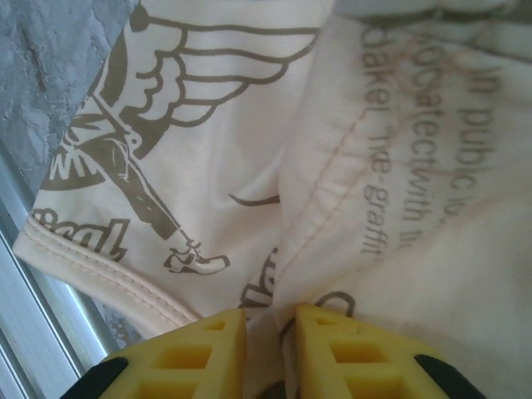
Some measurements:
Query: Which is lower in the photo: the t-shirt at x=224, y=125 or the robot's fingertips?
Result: the robot's fingertips
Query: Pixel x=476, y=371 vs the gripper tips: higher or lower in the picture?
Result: lower
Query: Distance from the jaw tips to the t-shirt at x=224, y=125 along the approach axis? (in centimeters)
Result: 3.6
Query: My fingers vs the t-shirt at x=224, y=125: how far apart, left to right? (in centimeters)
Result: left 1.5
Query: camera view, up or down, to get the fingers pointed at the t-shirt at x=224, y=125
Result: up
